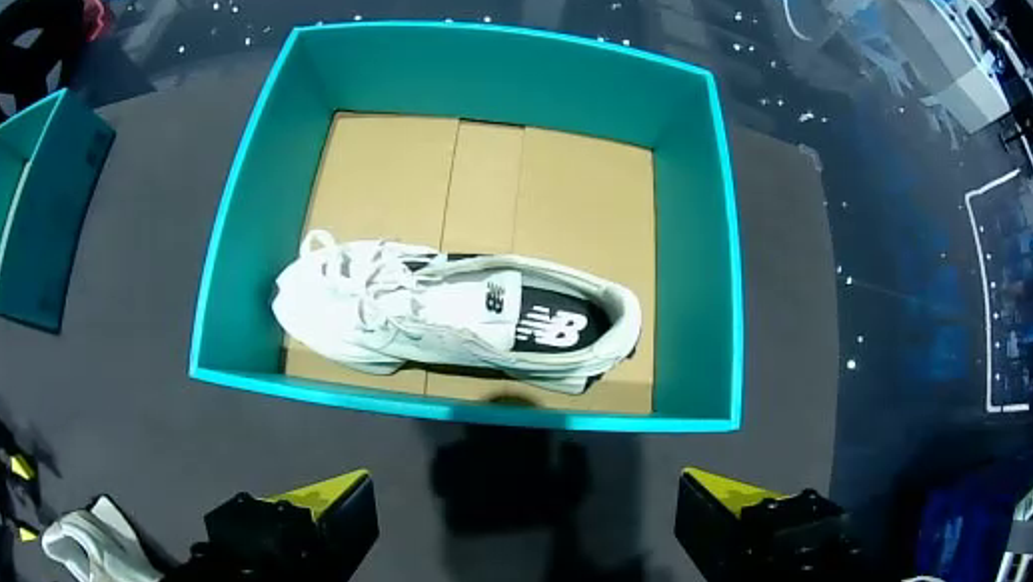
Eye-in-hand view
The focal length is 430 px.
- What's the grasp width for the white shoe at (448, 317)?
(A) 8cm
(B) 4cm
- A
- which one closer to camera, the shoebox at (688, 247) or the white shoe at (448, 317)?
(A) the white shoe
(B) the shoebox
- A
